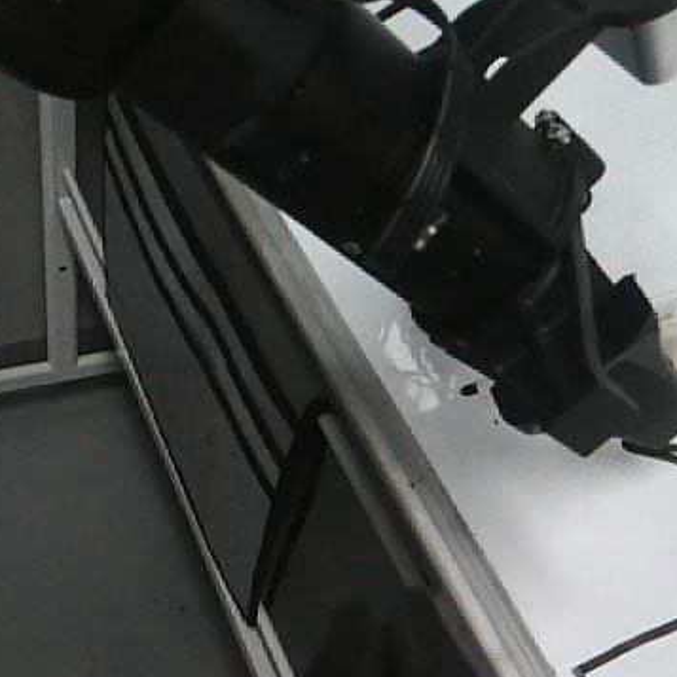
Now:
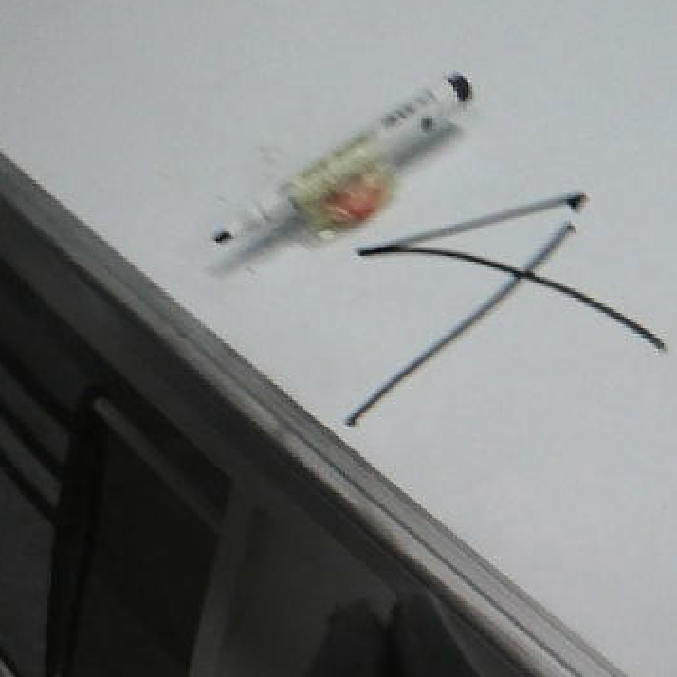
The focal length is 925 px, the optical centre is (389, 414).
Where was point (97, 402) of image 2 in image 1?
[323, 418]
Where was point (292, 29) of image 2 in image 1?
[599, 85]
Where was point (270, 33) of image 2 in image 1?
[570, 84]
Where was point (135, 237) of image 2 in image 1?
[379, 335]
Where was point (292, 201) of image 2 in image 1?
hidden
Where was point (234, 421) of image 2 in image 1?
[451, 607]
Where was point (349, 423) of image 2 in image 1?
[577, 674]
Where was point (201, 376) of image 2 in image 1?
[425, 550]
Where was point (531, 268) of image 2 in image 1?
out of view
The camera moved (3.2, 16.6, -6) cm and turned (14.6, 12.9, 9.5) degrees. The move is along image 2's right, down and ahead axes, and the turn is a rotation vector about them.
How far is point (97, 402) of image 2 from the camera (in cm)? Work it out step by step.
In image 1: (323, 418)
Lens distortion: small
Corrected for the turn = (323, 418) rotated by (-14.6, -12.9, -9.5) degrees = (122, 695)
Shift in y = 695 - 402 = 293 px
Pixels from centre = 695 - 414 = 281 px
Depth = (focal length × move down - pixels from centre × move ahead) / shift = (925 × 16.6 - 281 × (-6)) / 293 = (15355 - (-1686)) / 293 = 17041 / 293 = 58.2 cm
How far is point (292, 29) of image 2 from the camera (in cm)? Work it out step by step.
In image 1: (599, 85)
Lens distortion: small
Corrected for the turn = (599, 85) rotated by (-14.6, -12.9, -9.5) degrees = (348, 326)
Shift in y = 326 - 29 = 297 px
Pixels from centre = 326 - 414 = -88 px
Depth = (focal length × move down - pixels from centre × move ahead) / shift = (925 × 16.6 - (-88) × (-6)) / 297 = (15355 - 528) / 297 = 14827 / 297 = 49.9 cm
